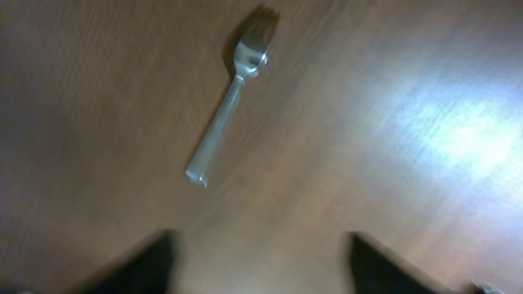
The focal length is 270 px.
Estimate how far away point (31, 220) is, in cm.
28.9
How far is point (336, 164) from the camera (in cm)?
27.8
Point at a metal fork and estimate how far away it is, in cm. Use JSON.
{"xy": [251, 48], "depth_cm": 24.5}
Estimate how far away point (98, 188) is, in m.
0.281
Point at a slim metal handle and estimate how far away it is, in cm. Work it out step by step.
Position in the image: (197, 172)
Endpoints: (194, 182), (235, 76)
Span in pixels = sqrt((235 - 194)^2 + (182 - 76)^2) = 114 px
Physical span: about 11.7 cm
Depth = focal length * physical span / span in pixels = 270 * 11.7 / 114 = 27.7 cm
